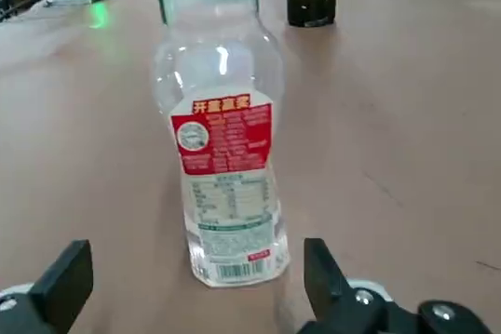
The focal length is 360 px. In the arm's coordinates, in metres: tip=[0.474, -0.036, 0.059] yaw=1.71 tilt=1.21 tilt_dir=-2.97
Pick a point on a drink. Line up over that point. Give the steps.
Drink: at (221, 140)
Spot straight below the gripper: (215, 323)
Offset right in the picture: about 0.012 m
Offset up in the picture: about 0.014 m
Picture right, in the arm's axes = (cos(yaw), sin(yaw)) = (cos(1.71), sin(1.71)) = (-0.139, 0.990)
Picture up, in the arm's axes = (-sin(yaw), cos(yaw)) = (-0.990, -0.139)
Move = offset right * picture right + offset up * picture up = 0.012 * (-0.139, 0.990) + 0.014 * (-0.990, -0.139) = (-0.016, 0.010) m
Goal = tip + move = (0.474, -0.036) + (-0.016, 0.010) = (0.458, -0.026) m
Distance to move = sqrt((-0.016)^2 + 0.010^2) = 0.019 m
Lined up before moving (within 0.02 m)? 0.019 < 0.02, so yes
